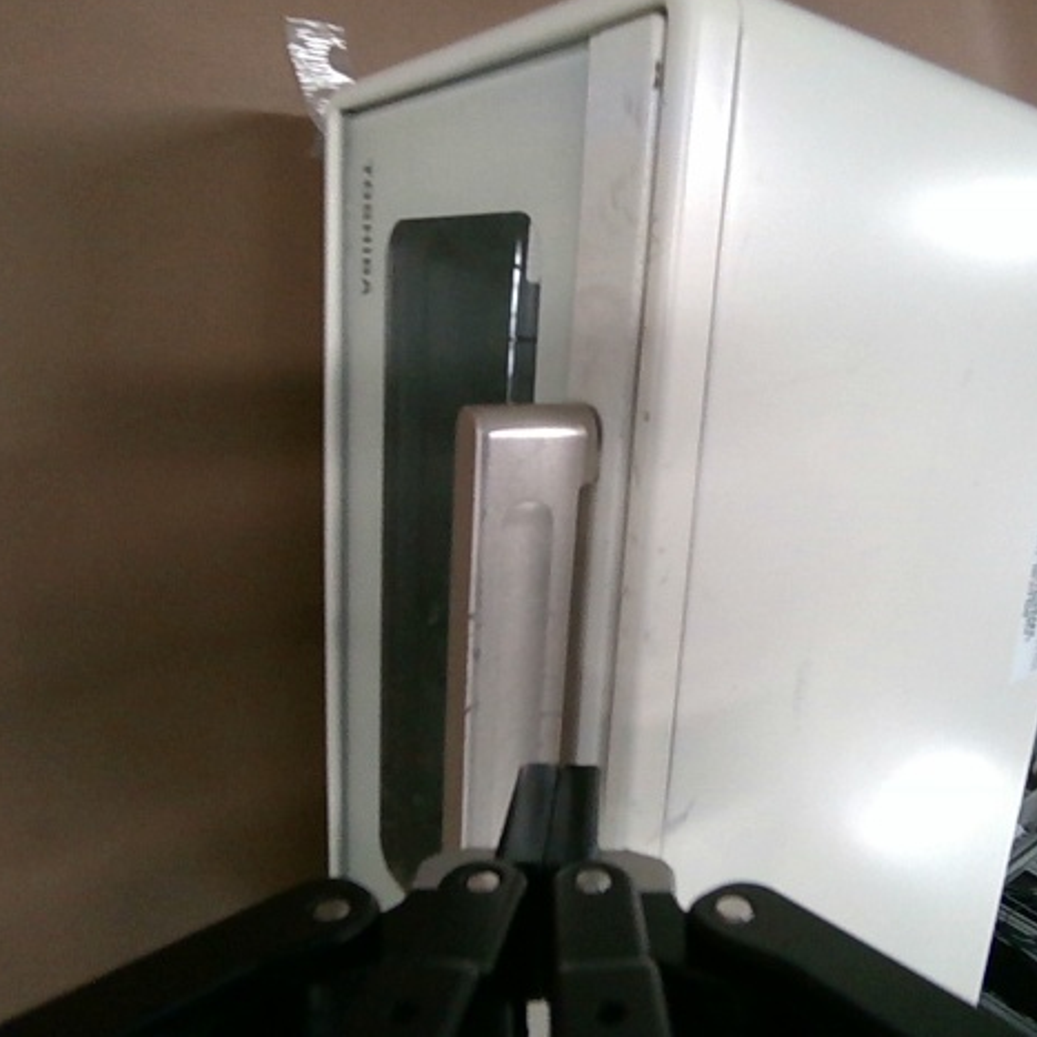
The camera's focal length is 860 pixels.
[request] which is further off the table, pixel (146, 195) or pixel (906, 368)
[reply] Of pixel (146, 195) and pixel (906, 368), pixel (906, 368) is higher.
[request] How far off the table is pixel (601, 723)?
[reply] Pixel (601, 723) is 8.0 inches above the table.
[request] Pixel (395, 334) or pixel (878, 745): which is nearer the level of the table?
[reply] Of pixel (395, 334) and pixel (878, 745), pixel (395, 334) is lower.
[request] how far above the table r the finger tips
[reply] To bring its tips level with the table, the hand must descend 8.6 inches.
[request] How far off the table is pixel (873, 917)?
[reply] Measured up from the table, pixel (873, 917) is at 8.3 inches.
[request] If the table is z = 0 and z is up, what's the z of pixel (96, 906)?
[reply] Measured up from the table, pixel (96, 906) is at 0.0 inches.
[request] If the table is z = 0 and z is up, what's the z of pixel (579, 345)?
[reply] Pixel (579, 345) is 7.2 inches above the table.
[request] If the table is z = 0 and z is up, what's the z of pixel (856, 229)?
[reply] Measured up from the table, pixel (856, 229) is at 8.2 inches.
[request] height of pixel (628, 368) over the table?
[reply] Measured up from the table, pixel (628, 368) is at 7.9 inches.
